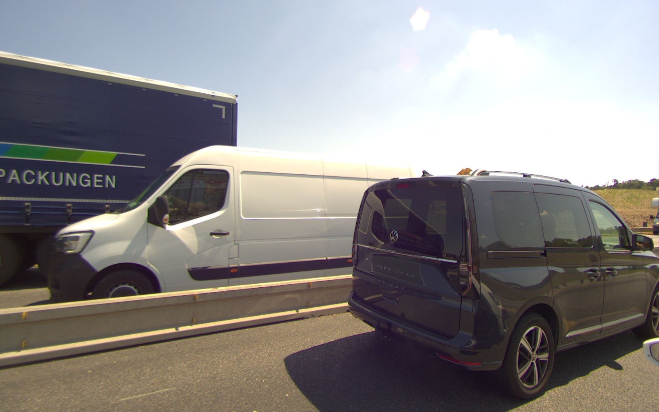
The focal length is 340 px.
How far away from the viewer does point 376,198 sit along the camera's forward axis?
2.14m

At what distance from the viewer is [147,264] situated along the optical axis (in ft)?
14.5

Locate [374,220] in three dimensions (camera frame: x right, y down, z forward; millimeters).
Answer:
(267, 73, 2107)

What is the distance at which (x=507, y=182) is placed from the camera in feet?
9.57

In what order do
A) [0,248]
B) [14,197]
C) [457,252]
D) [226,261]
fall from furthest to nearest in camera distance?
[0,248] > [14,197] > [226,261] > [457,252]

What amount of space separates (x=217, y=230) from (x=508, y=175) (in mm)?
3716

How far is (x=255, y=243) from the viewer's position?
5099 mm

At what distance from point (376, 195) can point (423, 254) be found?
0.52 metres

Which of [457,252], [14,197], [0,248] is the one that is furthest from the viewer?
[0,248]

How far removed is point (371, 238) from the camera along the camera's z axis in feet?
6.51

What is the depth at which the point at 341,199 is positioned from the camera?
207cm

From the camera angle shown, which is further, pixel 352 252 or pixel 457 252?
pixel 457 252

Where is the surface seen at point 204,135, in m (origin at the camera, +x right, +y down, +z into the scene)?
(-2.85, -1.57, 7.56)

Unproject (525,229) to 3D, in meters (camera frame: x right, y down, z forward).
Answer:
(1.62, 0.17, 2.82)

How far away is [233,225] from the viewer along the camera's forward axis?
4974mm

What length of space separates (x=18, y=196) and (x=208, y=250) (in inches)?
162

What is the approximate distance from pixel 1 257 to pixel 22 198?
8.30ft

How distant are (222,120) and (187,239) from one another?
3.93 metres

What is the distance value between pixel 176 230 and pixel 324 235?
3.29 metres

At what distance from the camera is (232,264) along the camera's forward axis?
16.1ft

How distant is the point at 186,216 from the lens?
15.5 feet

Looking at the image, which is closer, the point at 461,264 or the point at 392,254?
the point at 392,254

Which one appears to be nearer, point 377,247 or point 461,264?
point 377,247
